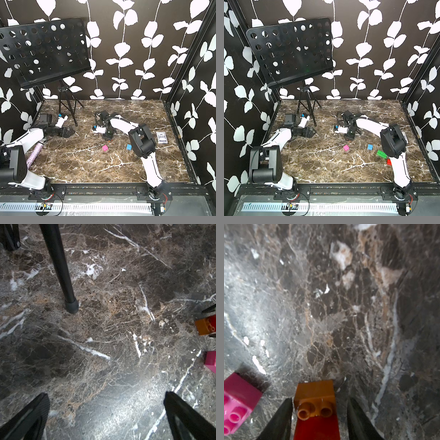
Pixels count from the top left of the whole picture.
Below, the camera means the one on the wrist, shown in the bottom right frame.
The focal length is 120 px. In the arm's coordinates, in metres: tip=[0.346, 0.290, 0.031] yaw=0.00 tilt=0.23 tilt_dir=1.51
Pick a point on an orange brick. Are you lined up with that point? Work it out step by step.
Orange brick: at (314, 392)
Where the gripper would land: (318, 404)
Error right in the picture ≈ -0.003 m
Error up in the picture ≈ 0.008 m
Picture right, in the arm's axes = (cos(yaw), sin(yaw)) = (cos(0.00), sin(0.00)) = (1.000, 0.000)
Picture up, in the arm's axes = (-sin(yaw), cos(yaw)) = (0.000, 1.000)
Move = error right × picture right + error up × picture up = -0.003 × (1.000, 0.000) + 0.008 × (0.000, 1.000) = (-0.003, 0.008) m
New position = tip + move = (0.346, 0.290) + (-0.003, 0.008) = (0.343, 0.298) m
Distance to move = √((-0.003)² + 0.008²) = 0.009 m
Lined up (within 0.02 m)? 0.009 < 0.02, so yes
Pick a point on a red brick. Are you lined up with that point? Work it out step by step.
Red brick: at (316, 427)
Where the gripper would land: (318, 404)
Error right in the picture ≈ -0.001 m
Error up in the picture ≈ -0.009 m
Picture right, in the arm's axes = (cos(yaw), sin(yaw)) = (cos(0.00), sin(0.00)) = (1.000, 0.000)
Picture up, in the arm's axes = (-sin(yaw), cos(yaw)) = (0.000, 1.000)
Move = error right × picture right + error up × picture up = -0.001 × (1.000, 0.000) + (-0.009) × (0.000, 1.000) = (-0.001, -0.009) m
New position = tip + move = (0.346, 0.290) + (-0.001, -0.009) = (0.345, 0.281) m
Distance to move = √((-0.001)² + (-0.009)²) = 0.009 m
Lined up (within 0.02 m)? 0.009 < 0.02, so yes
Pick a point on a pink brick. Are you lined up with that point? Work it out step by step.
Pink brick: at (230, 405)
Where the gripper would land: (318, 404)
Error right in the picture ≈ -0.068 m
Error up in the picture ≈ 0.000 m
Picture right, in the arm's axes = (cos(yaw), sin(yaw)) = (cos(0.00), sin(0.00)) = (1.000, 0.000)
Picture up, in the arm's axes = (-sin(yaw), cos(yaw)) = (0.000, 1.000)
Move = error right × picture right + error up × picture up = -0.068 × (1.000, 0.000) + 0.000 × (0.000, 1.000) = (-0.068, 0.000) m
New position = tip + move = (0.346, 0.290) + (-0.068, 0.000) = (0.278, 0.290) m
Distance to move = √((-0.068)² + 0.000²) = 0.068 m
Lined up (within 0.02 m)? 0.068 ≥ 0.02, so no
